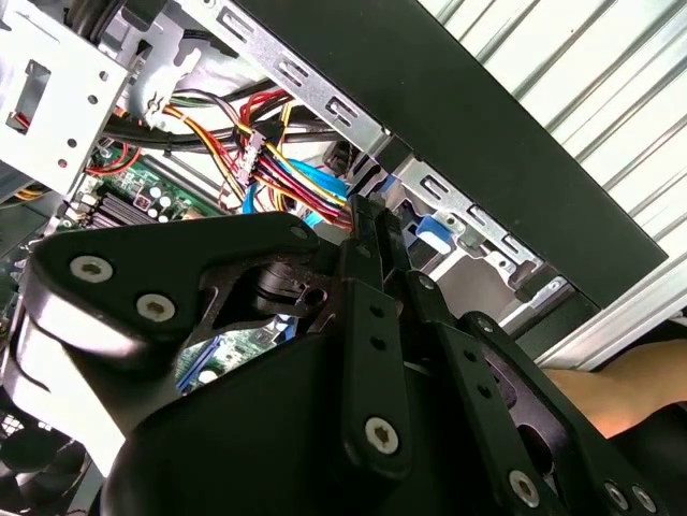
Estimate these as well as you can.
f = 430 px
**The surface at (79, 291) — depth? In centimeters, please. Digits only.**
6.5

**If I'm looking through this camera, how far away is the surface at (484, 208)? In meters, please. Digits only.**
0.171

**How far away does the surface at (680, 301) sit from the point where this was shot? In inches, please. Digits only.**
16.7

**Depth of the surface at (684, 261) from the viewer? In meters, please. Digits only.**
0.401

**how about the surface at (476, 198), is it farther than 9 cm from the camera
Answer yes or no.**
Yes.

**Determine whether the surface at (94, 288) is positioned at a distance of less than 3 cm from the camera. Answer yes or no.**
No.

